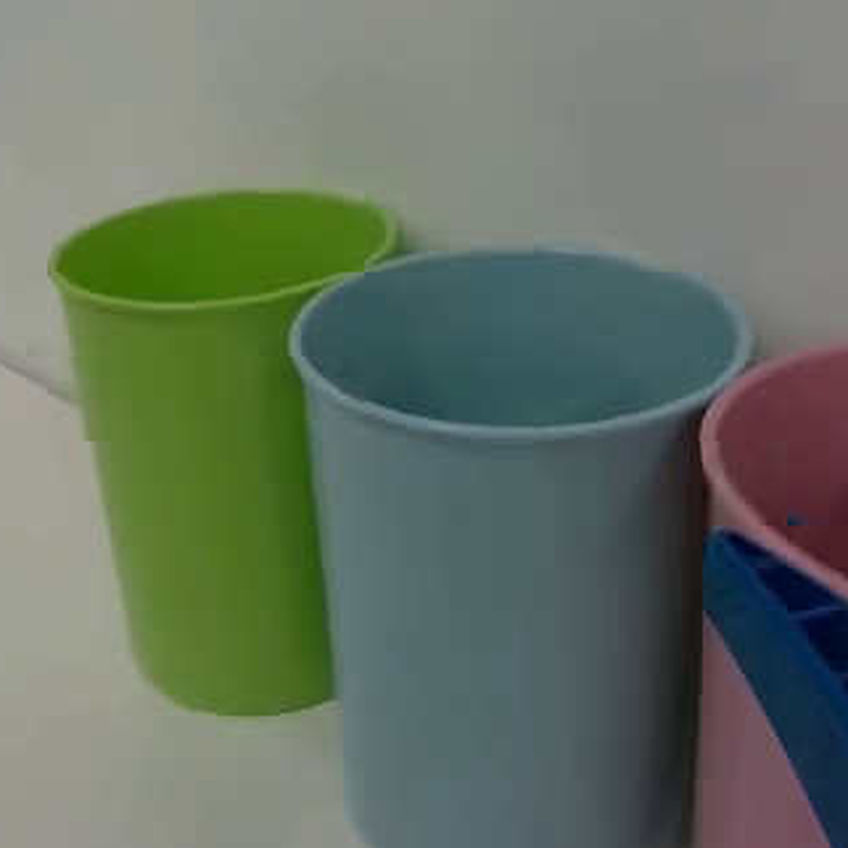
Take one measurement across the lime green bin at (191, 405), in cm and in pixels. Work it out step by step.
Physical span ≈ 25.6 cm
Opposite edges: (161, 691), (231, 194)
Span in the image = √((231 - 161)² + (691 - 194)²) = 502 px
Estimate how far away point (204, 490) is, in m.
0.45
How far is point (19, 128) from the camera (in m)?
0.76
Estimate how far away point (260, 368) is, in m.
0.42
